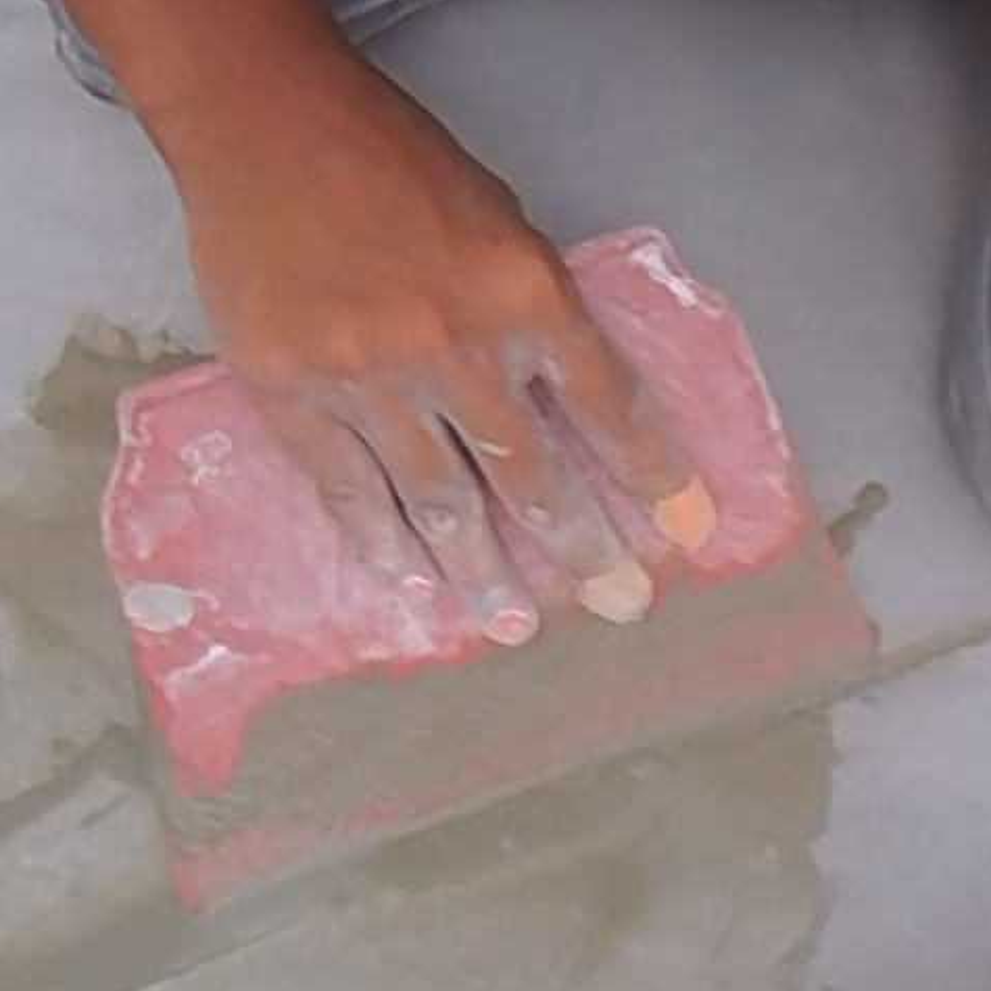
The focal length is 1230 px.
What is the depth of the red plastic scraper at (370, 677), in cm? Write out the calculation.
Opposite edges: (132, 659), (784, 431)
True size ≈ 19.3 cm
Size in pixels = √((784 − 132)² + (659 − 431)²) = 691 px
Depth = focal length × true size / size in pixels = 1230 × 19.3 / 691 = 34.4 cm
